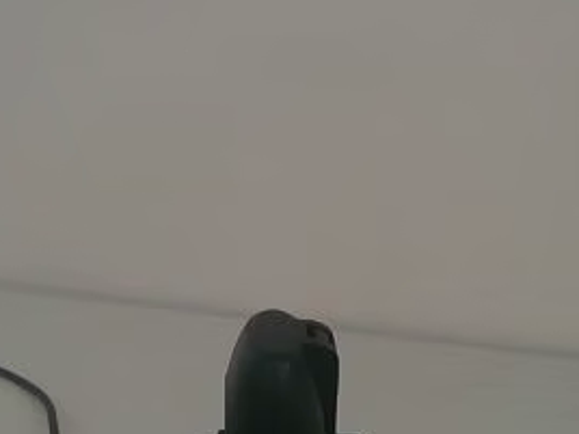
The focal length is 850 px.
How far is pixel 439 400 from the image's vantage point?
0.472 m

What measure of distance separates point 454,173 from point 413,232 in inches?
1.81

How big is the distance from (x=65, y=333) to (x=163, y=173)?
12.3cm

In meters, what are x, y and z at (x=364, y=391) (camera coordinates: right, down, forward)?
(0.042, 0.098, 0.473)

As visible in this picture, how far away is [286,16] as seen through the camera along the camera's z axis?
0.509 m

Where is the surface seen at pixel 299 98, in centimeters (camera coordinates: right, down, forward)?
(0.5, -7.1, 52.8)

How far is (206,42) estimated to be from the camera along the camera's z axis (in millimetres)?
521

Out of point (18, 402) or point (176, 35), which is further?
point (176, 35)

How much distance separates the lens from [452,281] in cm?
56.5

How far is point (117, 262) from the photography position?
58.8 centimetres

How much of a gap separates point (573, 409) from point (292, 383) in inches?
14.37

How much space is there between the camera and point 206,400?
0.461m

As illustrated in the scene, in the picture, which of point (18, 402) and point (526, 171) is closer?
point (18, 402)

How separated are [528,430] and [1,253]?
375 mm

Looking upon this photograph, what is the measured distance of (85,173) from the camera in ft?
1.854

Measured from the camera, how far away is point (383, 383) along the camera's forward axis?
1.587ft

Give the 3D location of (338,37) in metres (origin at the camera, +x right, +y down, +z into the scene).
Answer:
(0.028, -0.103, 0.511)

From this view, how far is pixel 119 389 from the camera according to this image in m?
0.460

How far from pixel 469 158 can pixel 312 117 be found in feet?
0.325

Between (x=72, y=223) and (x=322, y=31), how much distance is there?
0.214 m

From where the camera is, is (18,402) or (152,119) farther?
(152,119)
